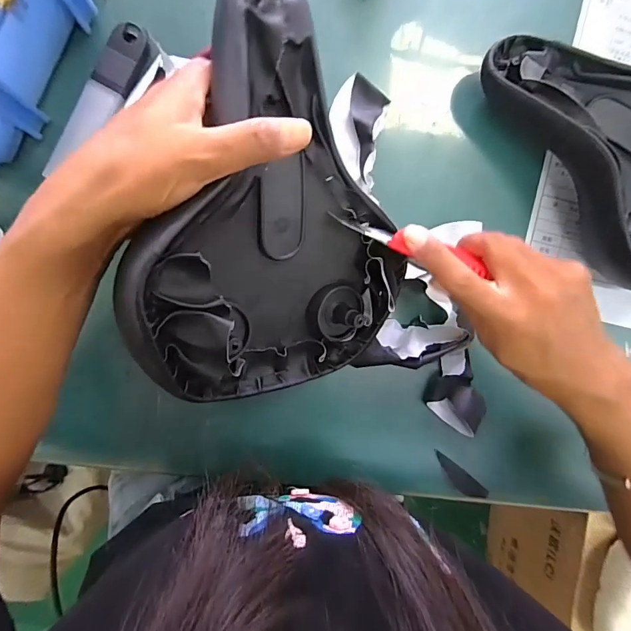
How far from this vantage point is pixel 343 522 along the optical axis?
8.80 inches

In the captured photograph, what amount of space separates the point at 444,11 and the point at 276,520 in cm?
40.8

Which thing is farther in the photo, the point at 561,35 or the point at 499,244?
the point at 561,35

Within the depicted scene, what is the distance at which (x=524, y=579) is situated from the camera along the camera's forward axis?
992 mm

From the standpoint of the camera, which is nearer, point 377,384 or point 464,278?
point 464,278

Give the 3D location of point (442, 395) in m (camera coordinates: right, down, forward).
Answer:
(0.109, 0.069, 0.350)

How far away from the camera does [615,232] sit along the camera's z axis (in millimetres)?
313

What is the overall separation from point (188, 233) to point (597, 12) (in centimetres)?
40.6

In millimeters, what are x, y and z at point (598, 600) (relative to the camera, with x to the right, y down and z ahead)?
(401, 404, 577)

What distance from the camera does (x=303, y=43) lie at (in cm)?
23.2

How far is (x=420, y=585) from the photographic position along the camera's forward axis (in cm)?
19.8

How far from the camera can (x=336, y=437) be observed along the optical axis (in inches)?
14.67

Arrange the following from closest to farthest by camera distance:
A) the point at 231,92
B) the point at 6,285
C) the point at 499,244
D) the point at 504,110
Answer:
1. the point at 6,285
2. the point at 231,92
3. the point at 499,244
4. the point at 504,110

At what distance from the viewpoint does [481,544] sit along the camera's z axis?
1191 millimetres

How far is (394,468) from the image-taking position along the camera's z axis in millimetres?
358

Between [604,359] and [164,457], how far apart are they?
33.6 cm

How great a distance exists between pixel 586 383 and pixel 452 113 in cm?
25.4

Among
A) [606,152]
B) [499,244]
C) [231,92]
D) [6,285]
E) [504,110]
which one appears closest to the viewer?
[6,285]

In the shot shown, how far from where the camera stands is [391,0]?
33.8cm

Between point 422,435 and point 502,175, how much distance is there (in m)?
0.237

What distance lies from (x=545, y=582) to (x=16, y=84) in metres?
1.235

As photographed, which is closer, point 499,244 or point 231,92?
point 231,92

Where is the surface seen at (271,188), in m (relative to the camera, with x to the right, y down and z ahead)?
(-0.026, -0.074, 0.238)
